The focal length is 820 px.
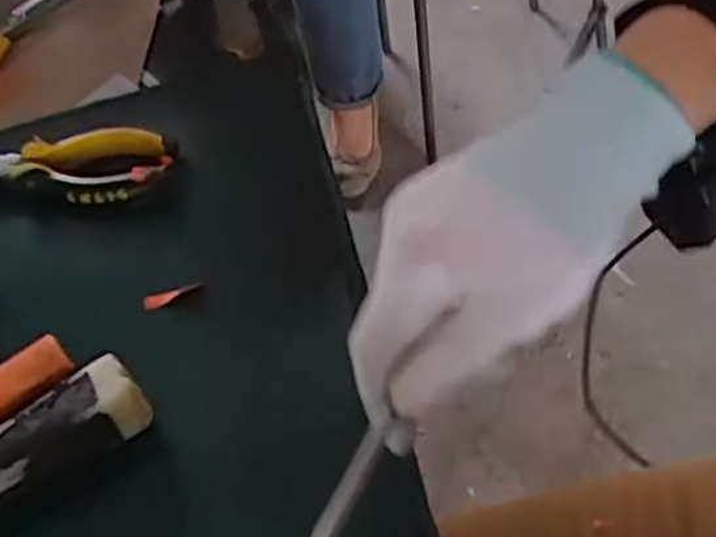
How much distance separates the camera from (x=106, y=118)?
548 mm

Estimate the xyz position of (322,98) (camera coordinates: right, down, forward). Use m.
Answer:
(-0.063, -0.319, 1.547)

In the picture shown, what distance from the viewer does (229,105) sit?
0.54 meters

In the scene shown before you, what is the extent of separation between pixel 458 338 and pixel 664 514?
30.1 centimetres

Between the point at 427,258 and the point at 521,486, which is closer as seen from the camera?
the point at 427,258

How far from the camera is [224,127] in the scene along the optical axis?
51.8cm

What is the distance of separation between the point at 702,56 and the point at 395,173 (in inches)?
51.28

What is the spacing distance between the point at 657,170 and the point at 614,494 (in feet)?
1.03

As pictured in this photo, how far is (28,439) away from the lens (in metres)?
0.37

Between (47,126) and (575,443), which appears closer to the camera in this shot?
(47,126)

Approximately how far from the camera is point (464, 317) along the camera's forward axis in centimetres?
29.0

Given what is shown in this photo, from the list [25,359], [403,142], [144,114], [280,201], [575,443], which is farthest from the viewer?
[403,142]

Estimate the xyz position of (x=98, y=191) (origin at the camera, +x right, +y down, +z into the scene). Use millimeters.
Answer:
(-146, -44, 481)

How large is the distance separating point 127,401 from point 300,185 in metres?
0.16

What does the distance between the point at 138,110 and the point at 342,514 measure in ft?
1.15

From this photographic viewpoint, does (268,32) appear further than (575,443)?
No

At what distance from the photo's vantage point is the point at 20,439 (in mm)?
374

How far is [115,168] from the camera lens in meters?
0.49

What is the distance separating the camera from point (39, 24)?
2.070 feet

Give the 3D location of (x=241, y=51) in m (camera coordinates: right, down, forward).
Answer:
(-0.078, -0.148, 0.563)

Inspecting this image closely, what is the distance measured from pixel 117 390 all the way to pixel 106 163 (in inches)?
6.39

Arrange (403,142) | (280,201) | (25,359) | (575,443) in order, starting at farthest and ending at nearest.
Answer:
(403,142)
(575,443)
(280,201)
(25,359)

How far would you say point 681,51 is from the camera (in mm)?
305
